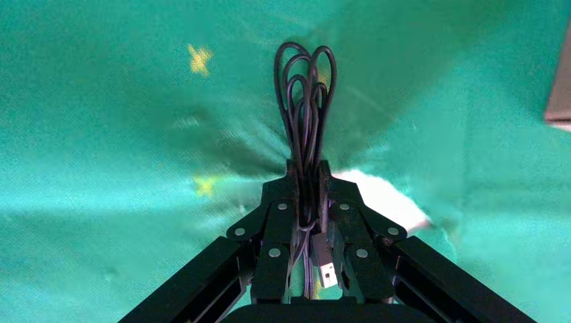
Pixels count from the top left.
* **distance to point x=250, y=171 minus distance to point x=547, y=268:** -1.3 in.
